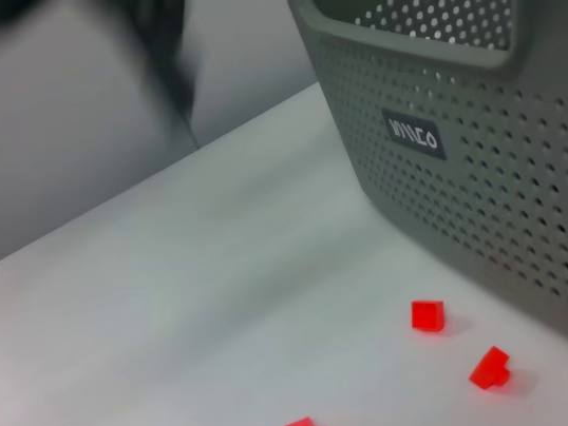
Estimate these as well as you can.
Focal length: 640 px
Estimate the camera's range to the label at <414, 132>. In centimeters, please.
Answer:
~33.7 cm.
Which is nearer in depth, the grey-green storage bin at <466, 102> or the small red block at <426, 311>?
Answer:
The grey-green storage bin.
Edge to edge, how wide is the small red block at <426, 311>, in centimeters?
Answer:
~1.8 cm.
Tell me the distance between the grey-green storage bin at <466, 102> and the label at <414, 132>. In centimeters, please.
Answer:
~6.1 cm.
